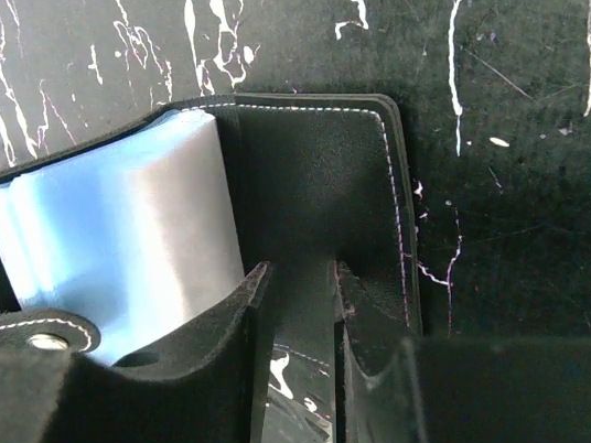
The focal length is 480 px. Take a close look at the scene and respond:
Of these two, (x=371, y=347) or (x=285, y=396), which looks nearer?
(x=371, y=347)

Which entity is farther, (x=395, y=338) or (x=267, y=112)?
(x=267, y=112)

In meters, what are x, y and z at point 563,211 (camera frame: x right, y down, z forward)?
(0.061, -0.002, 0.104)

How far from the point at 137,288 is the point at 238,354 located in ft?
0.220

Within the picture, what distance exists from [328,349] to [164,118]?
10.3 centimetres

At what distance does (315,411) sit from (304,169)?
0.112 meters

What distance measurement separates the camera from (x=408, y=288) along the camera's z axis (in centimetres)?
14.0

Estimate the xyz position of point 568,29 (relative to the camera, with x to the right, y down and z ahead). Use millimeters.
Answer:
(53, -38, 89)

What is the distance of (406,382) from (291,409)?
19.0cm

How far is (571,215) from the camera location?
10.3cm

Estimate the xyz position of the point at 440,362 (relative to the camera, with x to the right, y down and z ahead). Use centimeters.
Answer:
(1.1, 1.1, 3.6)

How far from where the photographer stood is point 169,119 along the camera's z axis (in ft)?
0.547

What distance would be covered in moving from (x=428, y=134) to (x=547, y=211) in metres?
0.033

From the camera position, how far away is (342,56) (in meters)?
0.125

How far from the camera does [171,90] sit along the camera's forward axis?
178 mm

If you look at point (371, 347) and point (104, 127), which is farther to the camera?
point (104, 127)

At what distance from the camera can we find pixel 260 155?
0.157m

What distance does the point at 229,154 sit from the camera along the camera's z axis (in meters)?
0.167

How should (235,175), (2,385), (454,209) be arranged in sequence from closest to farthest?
(2,385) → (454,209) → (235,175)

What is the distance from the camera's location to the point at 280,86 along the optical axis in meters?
0.143

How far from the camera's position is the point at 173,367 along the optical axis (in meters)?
0.072

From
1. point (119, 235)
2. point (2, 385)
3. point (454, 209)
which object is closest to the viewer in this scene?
point (2, 385)

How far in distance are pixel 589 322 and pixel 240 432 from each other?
85 mm
